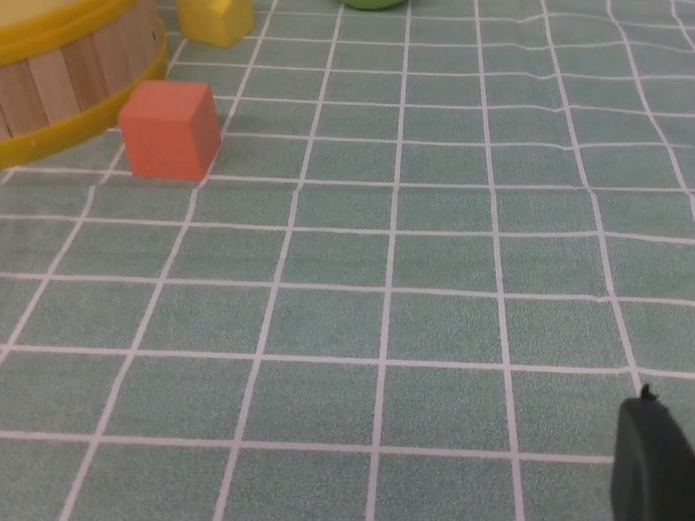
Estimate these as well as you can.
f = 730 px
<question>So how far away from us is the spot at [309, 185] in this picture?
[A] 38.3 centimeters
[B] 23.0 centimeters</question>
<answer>A</answer>
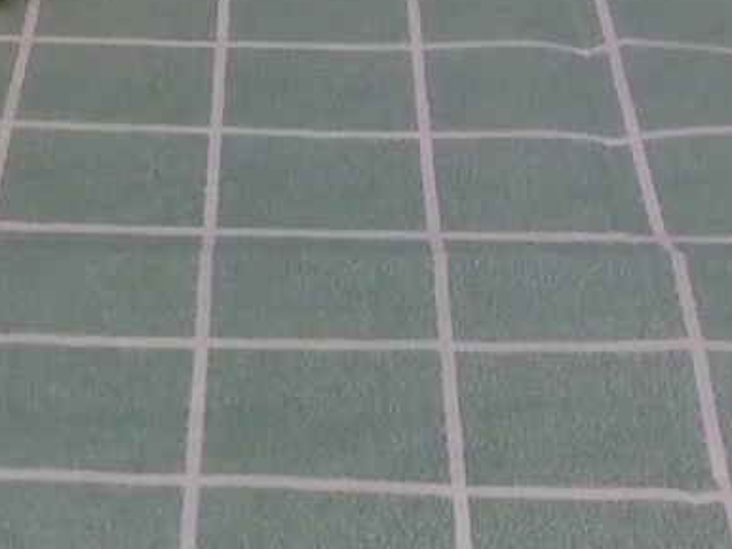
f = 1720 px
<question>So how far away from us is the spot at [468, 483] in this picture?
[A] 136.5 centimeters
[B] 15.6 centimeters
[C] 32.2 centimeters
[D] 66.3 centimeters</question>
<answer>C</answer>
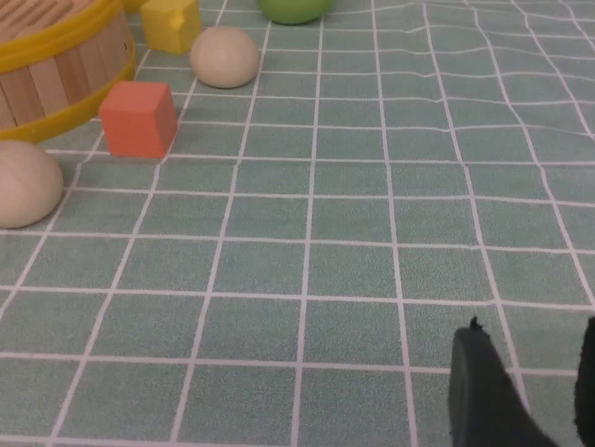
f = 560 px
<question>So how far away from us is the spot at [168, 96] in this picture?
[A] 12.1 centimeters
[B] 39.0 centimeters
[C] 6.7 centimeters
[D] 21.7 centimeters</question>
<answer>B</answer>
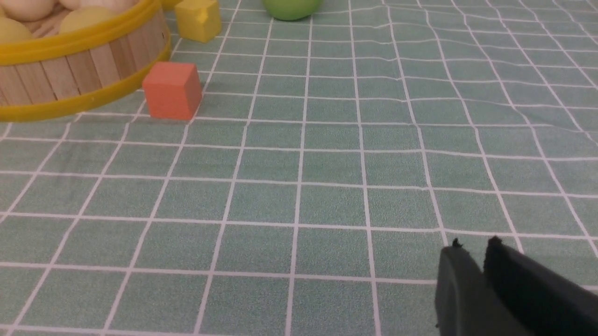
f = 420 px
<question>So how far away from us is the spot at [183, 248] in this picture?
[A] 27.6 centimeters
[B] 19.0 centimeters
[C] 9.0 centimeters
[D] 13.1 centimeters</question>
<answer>A</answer>
